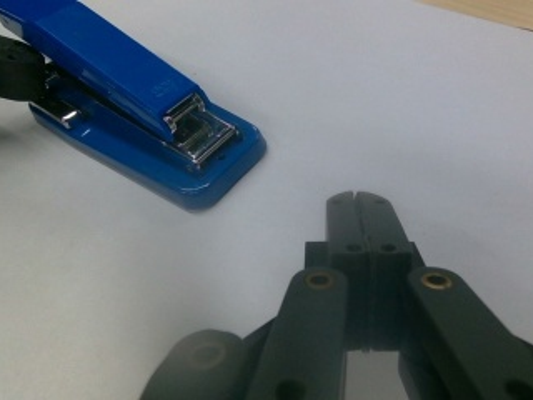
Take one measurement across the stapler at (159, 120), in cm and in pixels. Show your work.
Physical size ≈ 12.7 cm
Opposite edges: (18, 41), (247, 170)
Size in the image = √((247 - 18)² + (170 - 41)²) = 263 px
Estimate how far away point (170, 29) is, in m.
0.25
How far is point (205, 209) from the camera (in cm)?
15.6
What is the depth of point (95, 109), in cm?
17.2
